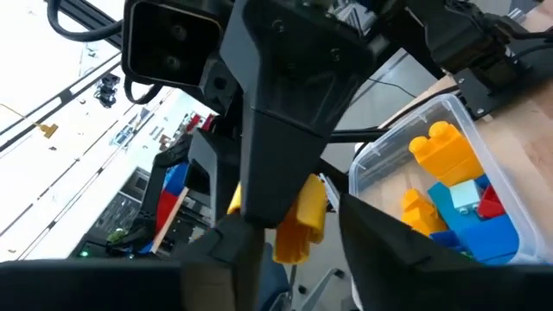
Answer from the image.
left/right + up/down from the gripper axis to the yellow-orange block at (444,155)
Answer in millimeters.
217 mm to the right, 75 mm down.
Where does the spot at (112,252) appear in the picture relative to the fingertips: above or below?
Below.
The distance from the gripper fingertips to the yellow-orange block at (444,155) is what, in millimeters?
347 mm.
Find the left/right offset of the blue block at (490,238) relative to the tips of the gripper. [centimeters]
22.9 cm to the right.
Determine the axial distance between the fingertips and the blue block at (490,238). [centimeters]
16.5 cm.
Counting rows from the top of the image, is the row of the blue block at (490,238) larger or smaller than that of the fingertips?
Larger.
